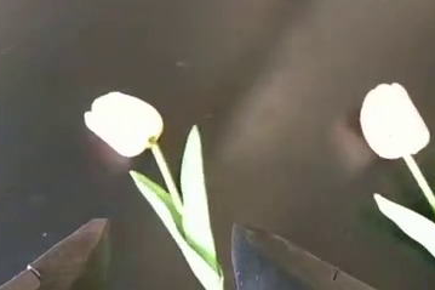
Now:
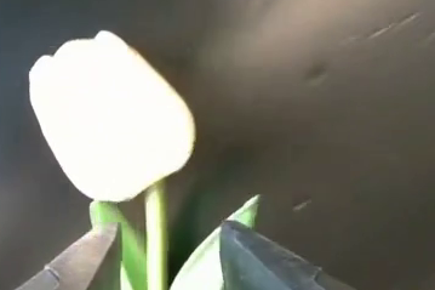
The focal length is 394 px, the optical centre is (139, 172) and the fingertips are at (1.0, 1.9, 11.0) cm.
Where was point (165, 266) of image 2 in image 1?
[176, 186]
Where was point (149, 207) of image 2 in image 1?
[156, 156]
